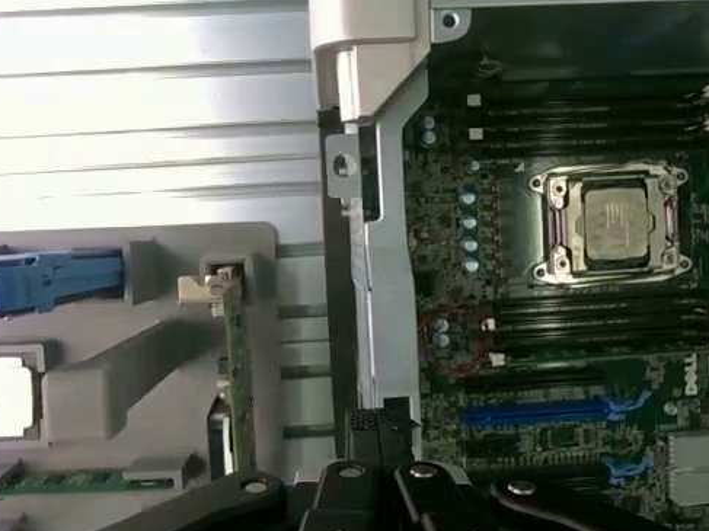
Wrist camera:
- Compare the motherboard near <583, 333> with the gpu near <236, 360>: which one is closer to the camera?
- The gpu.
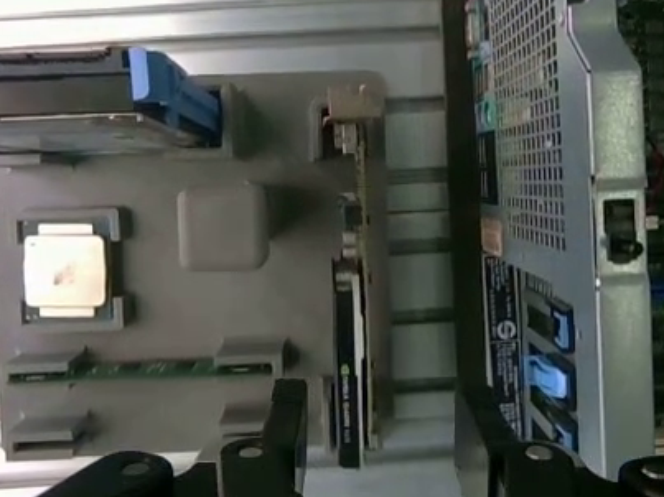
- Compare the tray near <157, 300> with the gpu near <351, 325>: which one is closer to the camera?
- The gpu.
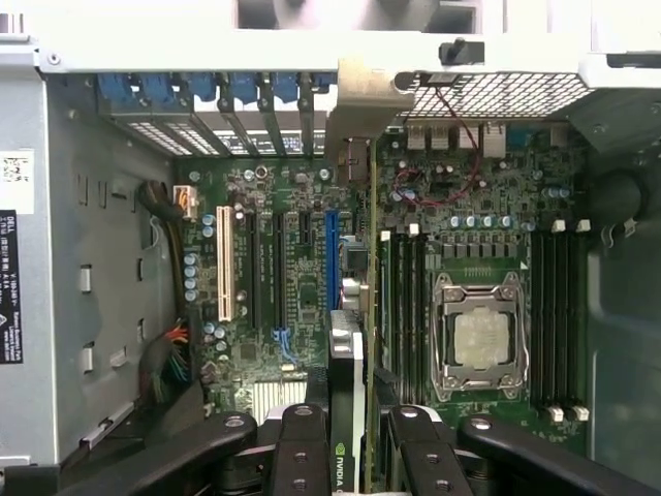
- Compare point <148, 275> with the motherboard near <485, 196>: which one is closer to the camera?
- Point <148, 275>.
